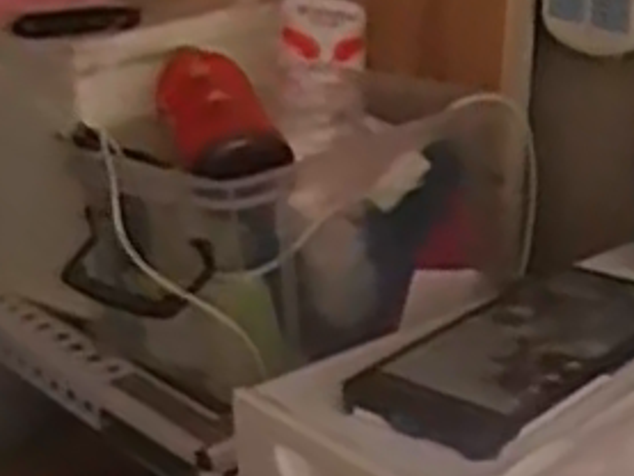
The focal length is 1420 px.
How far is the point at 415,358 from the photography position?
0.609 metres

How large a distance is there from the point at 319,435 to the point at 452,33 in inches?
21.46

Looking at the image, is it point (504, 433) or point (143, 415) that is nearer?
point (504, 433)

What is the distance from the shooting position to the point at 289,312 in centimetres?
86.2

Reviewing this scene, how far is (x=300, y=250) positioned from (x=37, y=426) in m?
0.719

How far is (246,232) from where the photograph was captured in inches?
32.64

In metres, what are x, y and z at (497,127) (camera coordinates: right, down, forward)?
(0.129, -0.079, 1.008)

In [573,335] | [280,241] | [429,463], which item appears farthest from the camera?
[280,241]

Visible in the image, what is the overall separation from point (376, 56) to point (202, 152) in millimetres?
259

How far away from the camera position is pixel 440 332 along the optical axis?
24.88 inches

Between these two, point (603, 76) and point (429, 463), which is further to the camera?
point (603, 76)

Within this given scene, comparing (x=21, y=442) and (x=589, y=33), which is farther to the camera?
(x=21, y=442)

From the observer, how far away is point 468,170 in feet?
3.242

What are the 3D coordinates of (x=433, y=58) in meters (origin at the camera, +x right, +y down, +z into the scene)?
(0.087, -0.135, 1.060)

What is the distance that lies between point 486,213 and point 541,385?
43.5cm

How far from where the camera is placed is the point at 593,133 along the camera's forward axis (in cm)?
105.2

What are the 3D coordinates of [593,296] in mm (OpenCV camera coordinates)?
(125, 26, 634)

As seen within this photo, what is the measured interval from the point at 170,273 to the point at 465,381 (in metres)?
0.300

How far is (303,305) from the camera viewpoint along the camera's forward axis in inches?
34.33

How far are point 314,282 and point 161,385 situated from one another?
0.127 m

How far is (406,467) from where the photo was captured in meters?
0.544

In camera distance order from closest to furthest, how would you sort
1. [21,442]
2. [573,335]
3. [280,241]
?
[573,335] → [280,241] → [21,442]

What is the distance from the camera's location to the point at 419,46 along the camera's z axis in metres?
1.055
